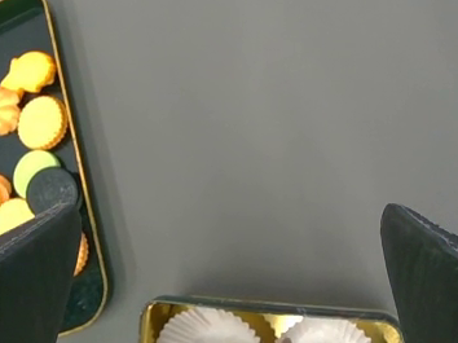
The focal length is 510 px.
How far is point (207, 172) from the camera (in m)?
0.401
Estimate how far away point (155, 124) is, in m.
0.424
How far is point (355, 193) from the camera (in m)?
0.364
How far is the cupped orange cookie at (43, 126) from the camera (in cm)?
46.2
